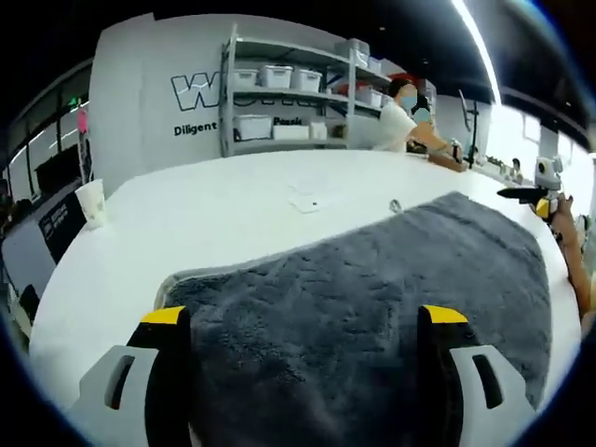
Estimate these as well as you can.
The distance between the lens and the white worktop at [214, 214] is 28.6 cm.
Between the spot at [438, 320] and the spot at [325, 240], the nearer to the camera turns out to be the spot at [438, 320].
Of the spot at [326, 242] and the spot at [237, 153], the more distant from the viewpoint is the spot at [237, 153].
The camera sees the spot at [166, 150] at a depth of 177.9 cm.
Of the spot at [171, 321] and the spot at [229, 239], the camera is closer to the spot at [171, 321].
